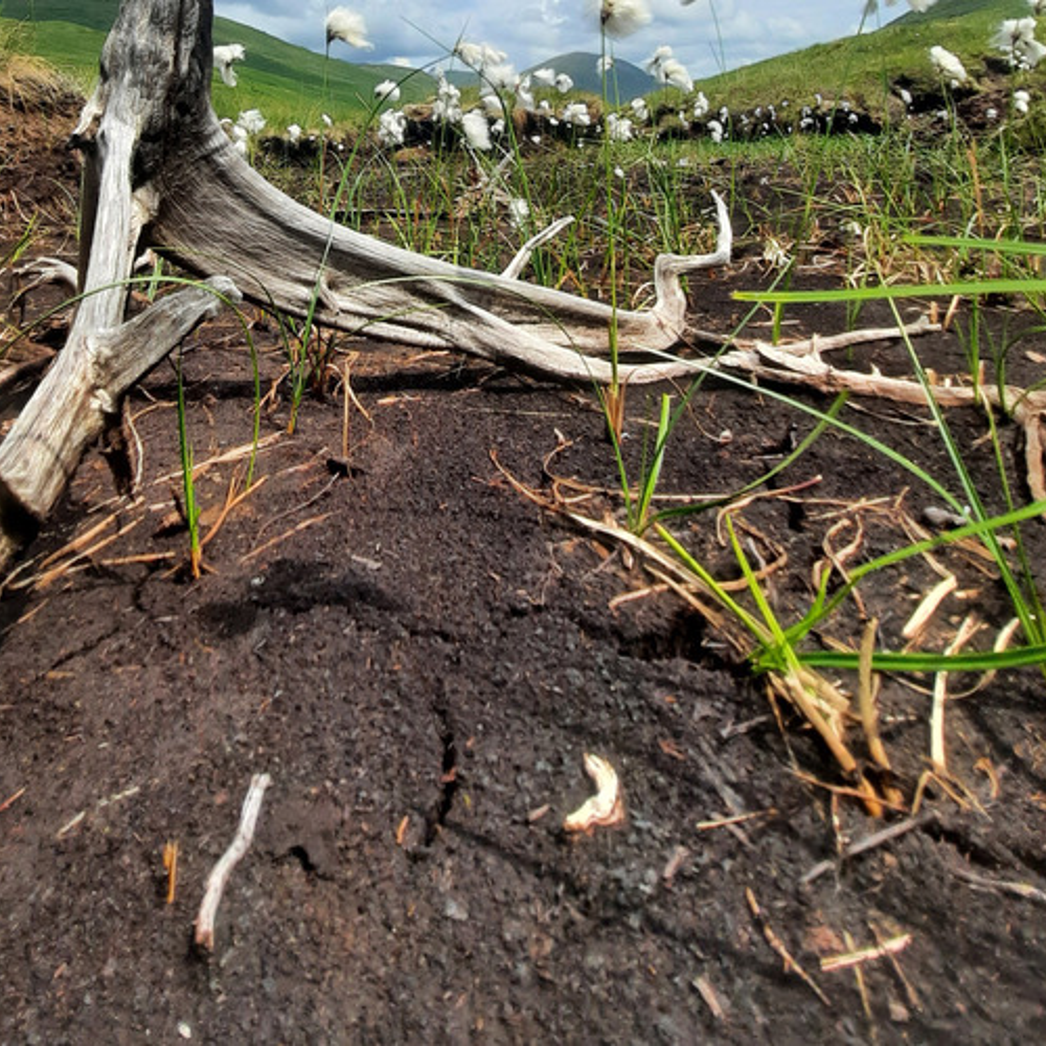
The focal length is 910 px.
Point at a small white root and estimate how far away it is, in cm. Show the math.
Location: (229, 862)
Edge pixels: (197, 944), (264, 775)
Size in pixels = sqrt((264 - 197)**2 + (944 - 775)**2) = 182 px
Actual size ~ 9.1 cm
Depth = focal length * actual size / size in pixels = 910 * 9.1 / 182 = 45.5 cm
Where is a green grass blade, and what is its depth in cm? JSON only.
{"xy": [944, 660], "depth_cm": 45.8}
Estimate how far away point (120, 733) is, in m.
0.53
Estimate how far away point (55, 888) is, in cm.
45.6
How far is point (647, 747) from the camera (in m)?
0.52
